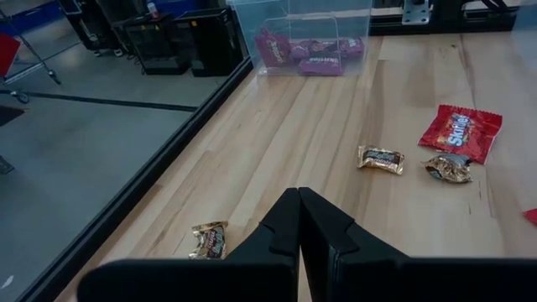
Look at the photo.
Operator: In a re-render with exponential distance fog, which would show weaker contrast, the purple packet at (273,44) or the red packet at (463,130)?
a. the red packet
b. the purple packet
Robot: b
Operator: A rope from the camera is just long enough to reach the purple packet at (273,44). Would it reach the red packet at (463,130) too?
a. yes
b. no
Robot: a
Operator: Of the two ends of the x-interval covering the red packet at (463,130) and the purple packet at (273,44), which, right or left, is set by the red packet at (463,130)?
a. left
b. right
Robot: b
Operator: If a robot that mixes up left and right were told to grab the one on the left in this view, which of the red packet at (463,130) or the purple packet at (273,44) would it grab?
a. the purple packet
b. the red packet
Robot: b
